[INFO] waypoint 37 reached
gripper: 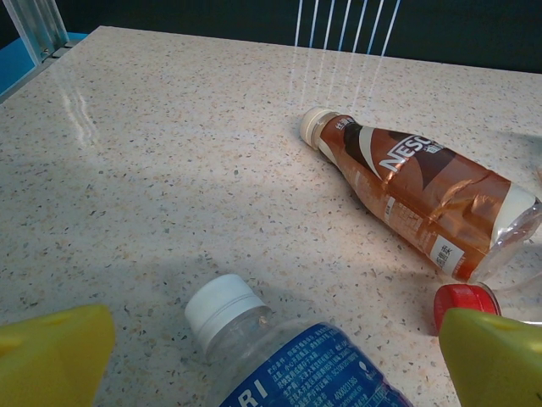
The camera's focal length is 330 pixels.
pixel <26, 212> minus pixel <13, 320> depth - 2 inches
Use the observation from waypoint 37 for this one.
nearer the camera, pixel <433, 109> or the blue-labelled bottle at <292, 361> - the blue-labelled bottle at <292, 361>
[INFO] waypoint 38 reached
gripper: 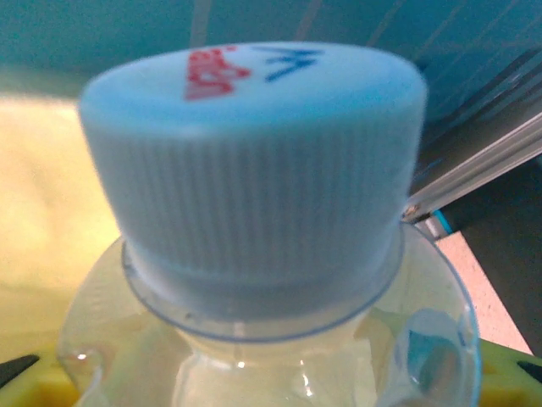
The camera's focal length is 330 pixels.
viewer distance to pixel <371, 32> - 5 inches
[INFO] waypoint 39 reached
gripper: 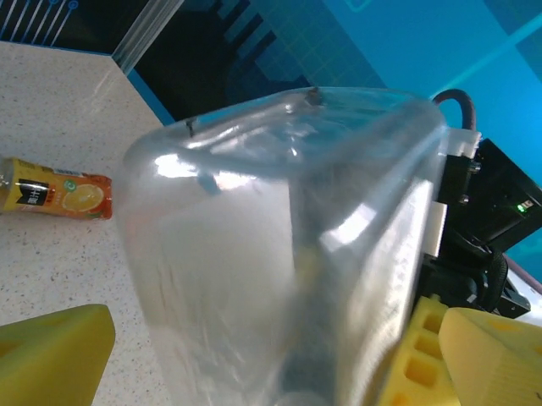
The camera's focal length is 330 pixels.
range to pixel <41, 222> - 16 inches
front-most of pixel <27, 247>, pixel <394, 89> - pixel <27, 247>
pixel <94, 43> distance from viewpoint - 27 inches
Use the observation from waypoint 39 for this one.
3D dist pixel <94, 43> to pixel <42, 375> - 31 inches
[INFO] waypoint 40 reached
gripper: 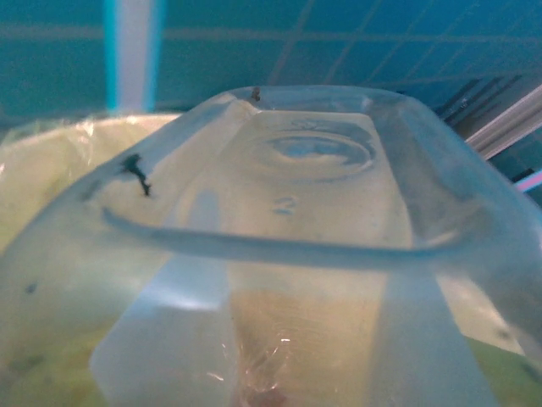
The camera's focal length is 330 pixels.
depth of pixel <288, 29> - 5 inches
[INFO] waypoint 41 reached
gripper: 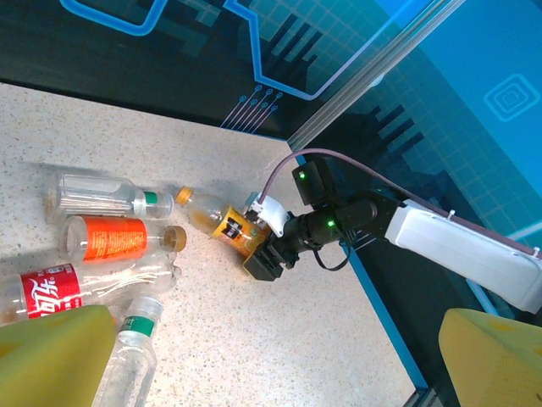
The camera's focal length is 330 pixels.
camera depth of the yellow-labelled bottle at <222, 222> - 21 inches
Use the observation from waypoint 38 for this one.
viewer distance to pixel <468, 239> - 21 inches
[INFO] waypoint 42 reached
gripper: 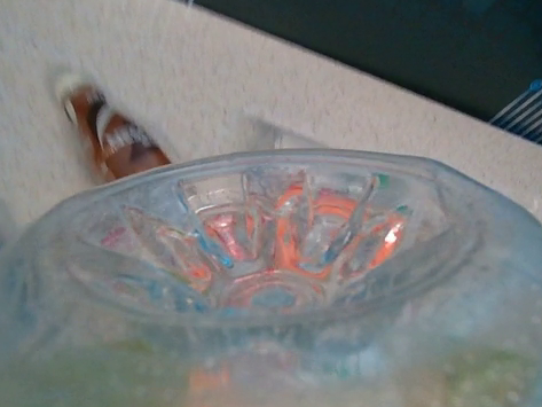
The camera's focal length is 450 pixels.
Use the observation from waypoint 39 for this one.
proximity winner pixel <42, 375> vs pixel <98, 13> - pixel <42, 375>
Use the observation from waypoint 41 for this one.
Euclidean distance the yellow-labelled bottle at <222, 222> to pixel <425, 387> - 25 inches
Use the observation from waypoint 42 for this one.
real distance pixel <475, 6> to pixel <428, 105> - 6 inches
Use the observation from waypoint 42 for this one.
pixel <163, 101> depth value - 18 inches
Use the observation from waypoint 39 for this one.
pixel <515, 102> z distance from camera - 22 inches
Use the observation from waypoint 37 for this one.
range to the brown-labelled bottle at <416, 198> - 7 inches
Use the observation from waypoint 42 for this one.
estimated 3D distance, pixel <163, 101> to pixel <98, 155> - 5 inches
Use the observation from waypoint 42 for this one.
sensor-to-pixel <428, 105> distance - 25 inches
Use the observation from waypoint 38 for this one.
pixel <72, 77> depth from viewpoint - 4 inches
